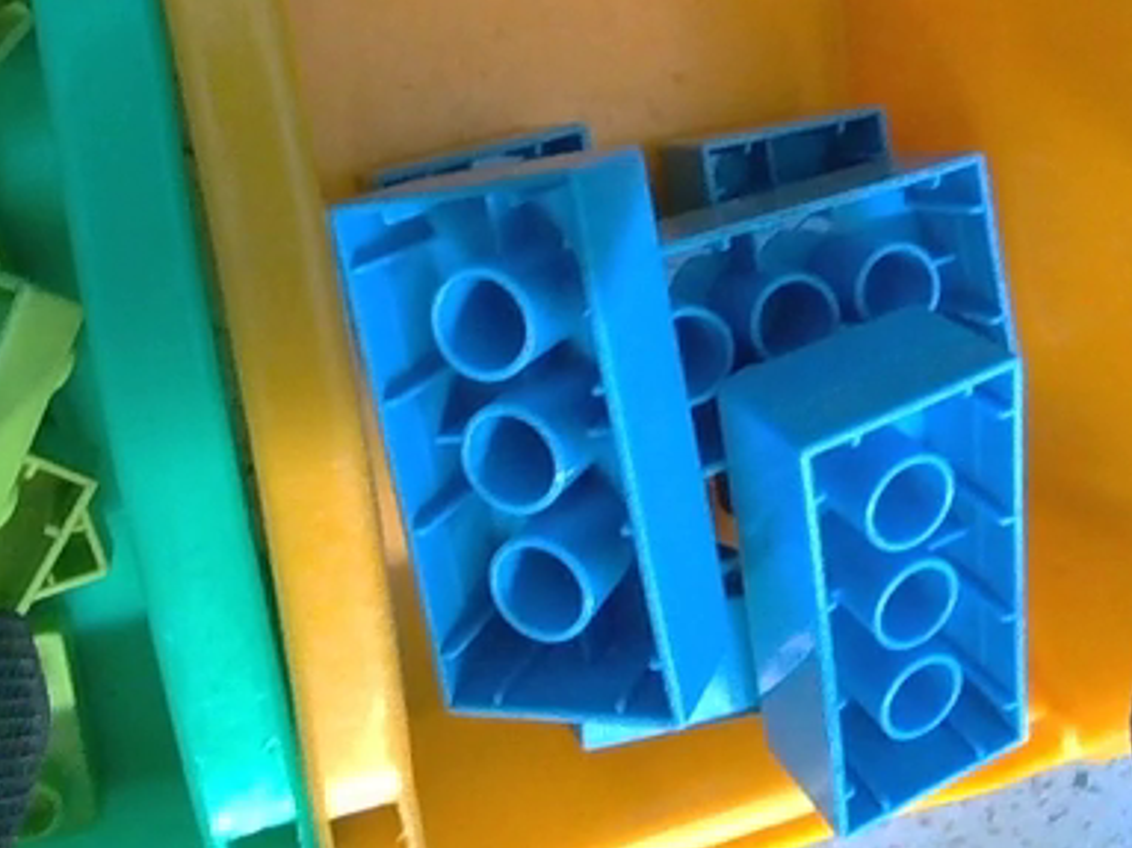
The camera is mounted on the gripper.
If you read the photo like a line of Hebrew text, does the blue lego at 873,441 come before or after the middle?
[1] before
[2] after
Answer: [1]
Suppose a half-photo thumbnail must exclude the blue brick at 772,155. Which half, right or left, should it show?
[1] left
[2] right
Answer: [1]
